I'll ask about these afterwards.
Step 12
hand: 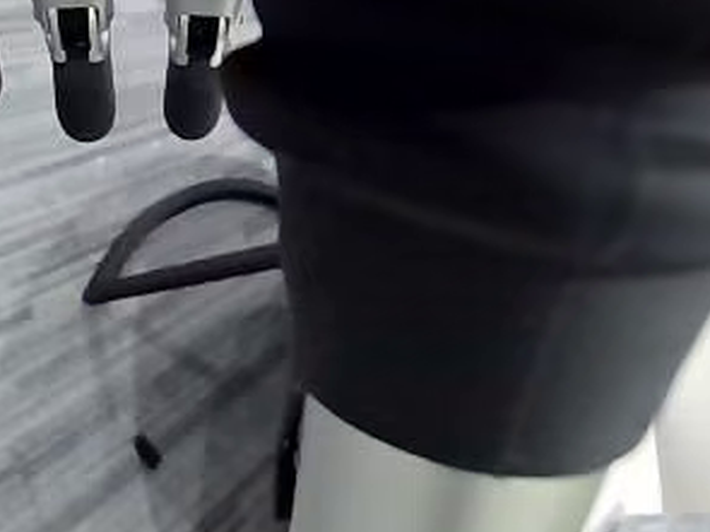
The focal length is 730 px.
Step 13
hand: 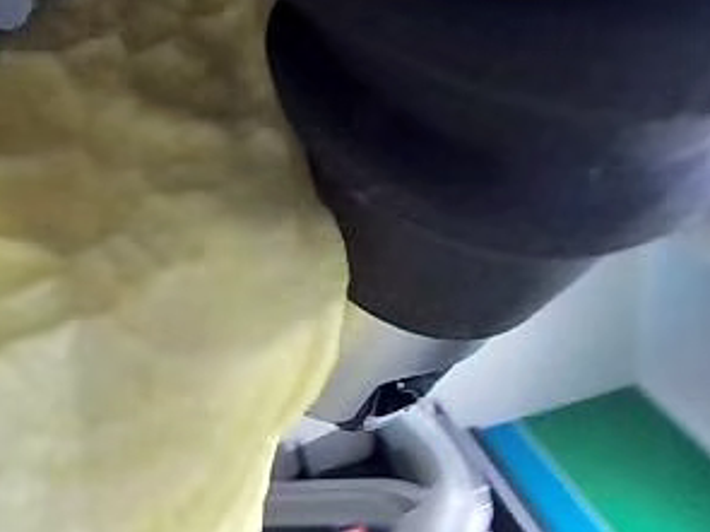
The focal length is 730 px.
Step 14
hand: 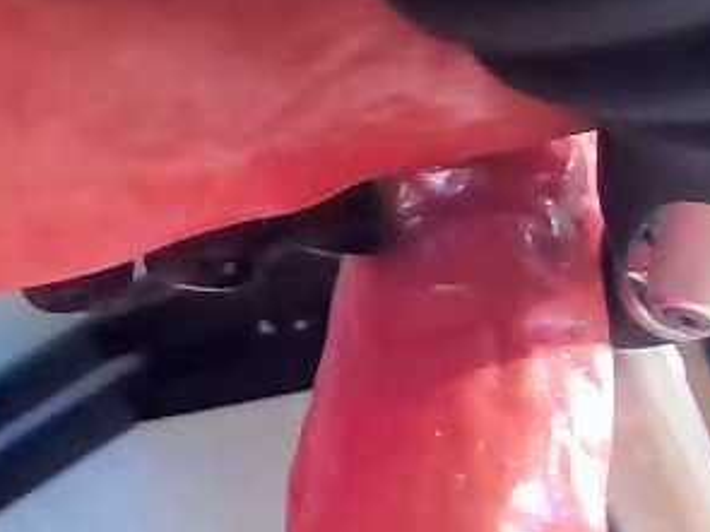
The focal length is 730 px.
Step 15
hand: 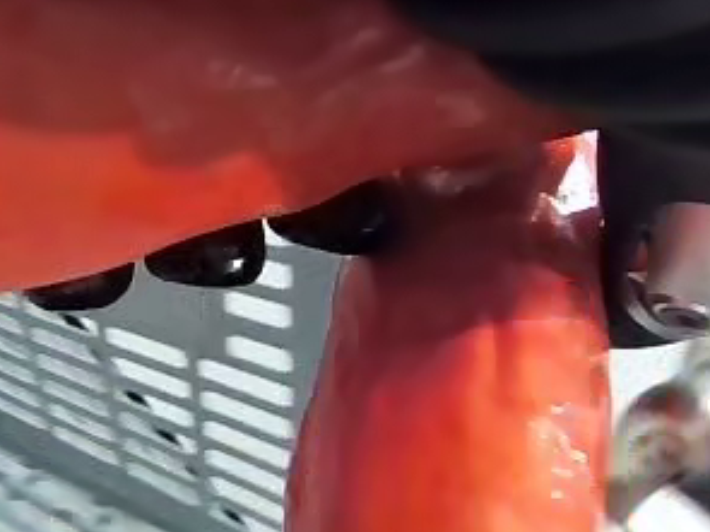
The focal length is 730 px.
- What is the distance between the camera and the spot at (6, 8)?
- 5.7 cm
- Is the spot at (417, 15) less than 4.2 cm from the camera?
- nope
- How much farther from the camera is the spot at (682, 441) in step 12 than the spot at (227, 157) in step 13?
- 117.2 cm
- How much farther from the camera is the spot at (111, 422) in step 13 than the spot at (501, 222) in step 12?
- 2.2 cm
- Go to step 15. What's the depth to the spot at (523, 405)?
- 9.9 cm
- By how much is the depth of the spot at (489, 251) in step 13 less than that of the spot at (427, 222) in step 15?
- 2.1 cm
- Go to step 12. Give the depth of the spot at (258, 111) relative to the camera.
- 6.0 cm
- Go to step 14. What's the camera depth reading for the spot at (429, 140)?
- 9.7 cm
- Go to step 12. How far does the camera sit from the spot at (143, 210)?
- 87.8 cm
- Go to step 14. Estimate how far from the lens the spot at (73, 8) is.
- 8.4 cm
